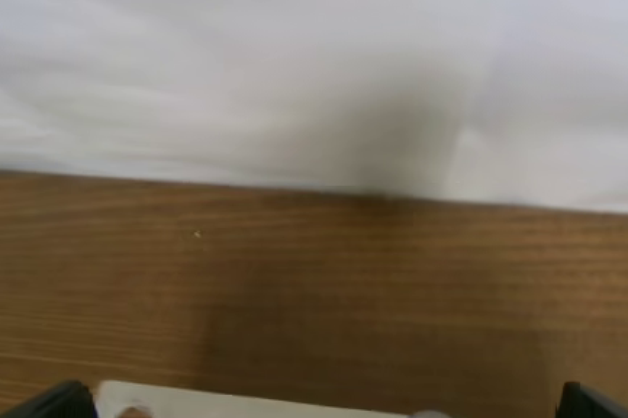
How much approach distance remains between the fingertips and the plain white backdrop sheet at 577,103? 166 mm.
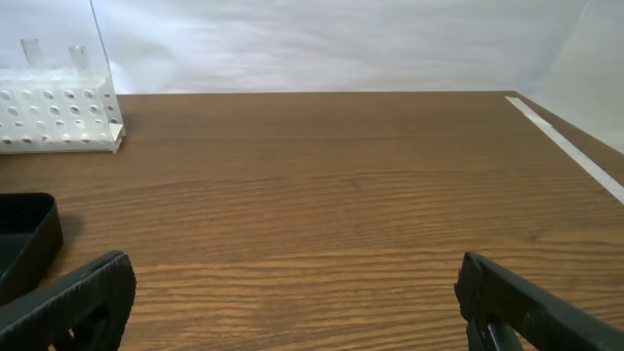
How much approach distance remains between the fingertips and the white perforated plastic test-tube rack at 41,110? 280 mm.
